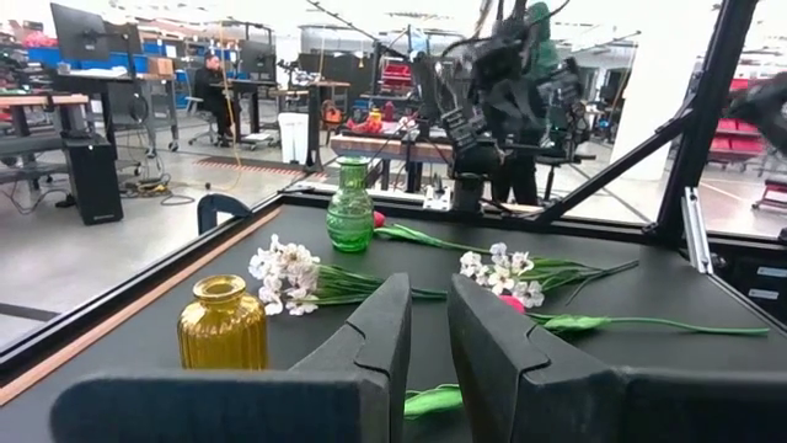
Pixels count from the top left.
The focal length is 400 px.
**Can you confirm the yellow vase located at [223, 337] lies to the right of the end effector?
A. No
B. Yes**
A. No

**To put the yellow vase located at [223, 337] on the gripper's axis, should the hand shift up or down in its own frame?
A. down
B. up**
A. down

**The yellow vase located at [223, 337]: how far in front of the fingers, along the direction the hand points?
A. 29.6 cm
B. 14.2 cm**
B. 14.2 cm

